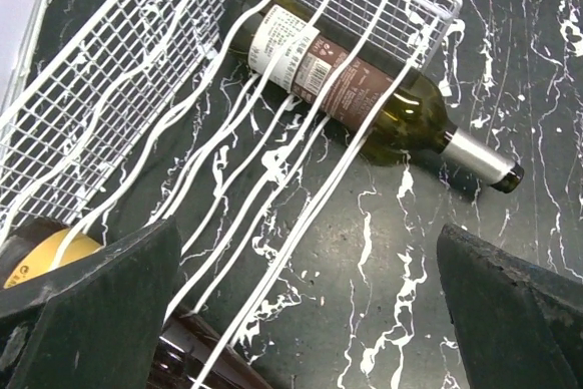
### The gripper needs to line up with the wine bottle at 413,125; what side-to-side move does that take? (Unit: centimeters) Digits only. Use signs: + is right.
+9

### What is the projected distance from the fingertips to the wine bottle at 413,125 along the approach direction? (Unit: centimeters) Digits only.
18

